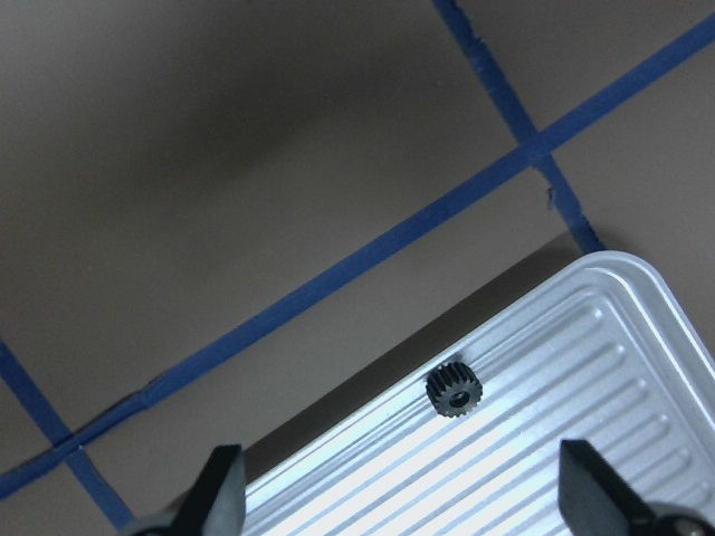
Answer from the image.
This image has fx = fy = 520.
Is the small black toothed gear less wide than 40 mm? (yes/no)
yes
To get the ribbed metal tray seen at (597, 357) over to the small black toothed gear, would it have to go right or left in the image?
left
